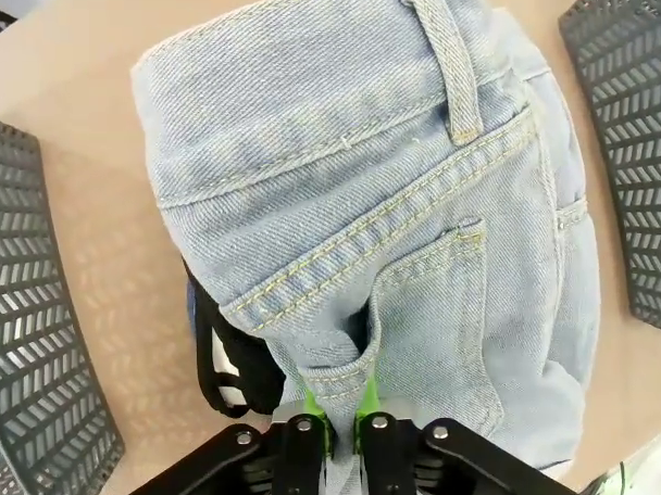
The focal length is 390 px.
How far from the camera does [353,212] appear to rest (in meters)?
0.106

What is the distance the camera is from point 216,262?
0.334 feet

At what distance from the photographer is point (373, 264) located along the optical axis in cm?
11.2

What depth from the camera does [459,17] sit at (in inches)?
3.98

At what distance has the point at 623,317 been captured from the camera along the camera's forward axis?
272mm

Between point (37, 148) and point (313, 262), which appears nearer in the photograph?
point (313, 262)

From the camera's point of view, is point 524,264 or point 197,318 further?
point 197,318

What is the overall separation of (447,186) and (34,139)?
0.304 metres

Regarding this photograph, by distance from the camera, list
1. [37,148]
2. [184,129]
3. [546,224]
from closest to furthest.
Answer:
1. [184,129]
2. [546,224]
3. [37,148]

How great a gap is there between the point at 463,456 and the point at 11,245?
0.886ft

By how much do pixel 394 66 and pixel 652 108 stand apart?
22.1cm

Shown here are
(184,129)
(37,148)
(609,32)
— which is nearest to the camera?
(184,129)

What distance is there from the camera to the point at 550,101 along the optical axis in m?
0.147

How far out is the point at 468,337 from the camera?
0.437 ft

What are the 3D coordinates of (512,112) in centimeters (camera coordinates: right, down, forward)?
(6.0, -4.5, 11.4)

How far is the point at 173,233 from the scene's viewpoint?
104mm

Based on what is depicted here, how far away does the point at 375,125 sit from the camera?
0.334 feet

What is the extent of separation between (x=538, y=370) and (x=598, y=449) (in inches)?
10.38

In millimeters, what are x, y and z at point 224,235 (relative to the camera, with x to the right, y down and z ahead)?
(-28, -3, 101)

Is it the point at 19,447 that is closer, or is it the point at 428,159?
the point at 428,159

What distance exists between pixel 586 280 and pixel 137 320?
0.281 metres

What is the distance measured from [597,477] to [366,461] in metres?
0.376

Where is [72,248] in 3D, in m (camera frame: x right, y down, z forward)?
(-0.194, 0.000, 0.251)
